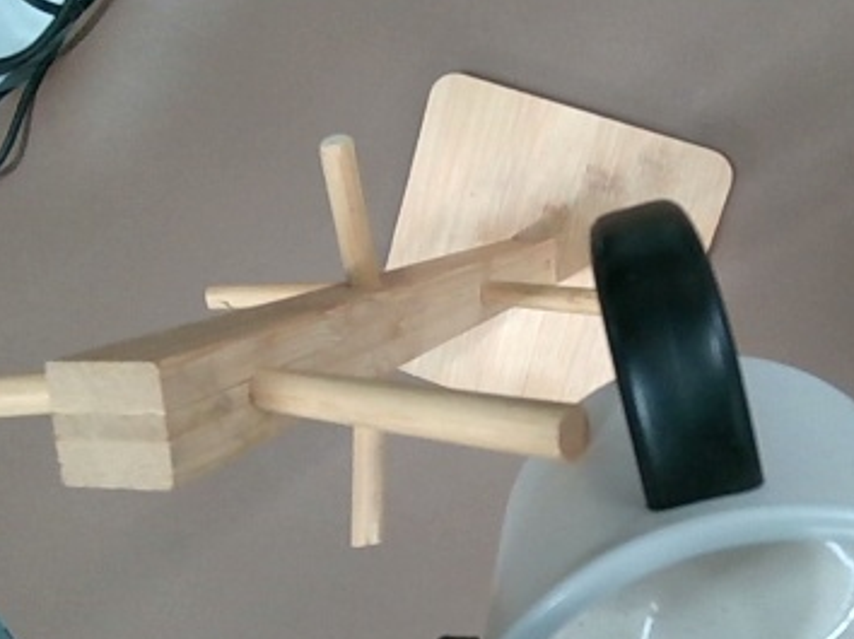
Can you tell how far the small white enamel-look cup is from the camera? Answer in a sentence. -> From where the picture was taken, the small white enamel-look cup is about 0.204 m away.
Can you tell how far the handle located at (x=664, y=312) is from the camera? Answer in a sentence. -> From where the picture was taken, the handle located at (x=664, y=312) is about 0.121 m away.
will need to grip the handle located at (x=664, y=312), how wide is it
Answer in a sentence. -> The handle located at (x=664, y=312) measures 0.015 m across.
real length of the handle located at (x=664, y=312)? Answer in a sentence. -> The real-world length of the handle located at (x=664, y=312) comes to approximately 0.041 m.
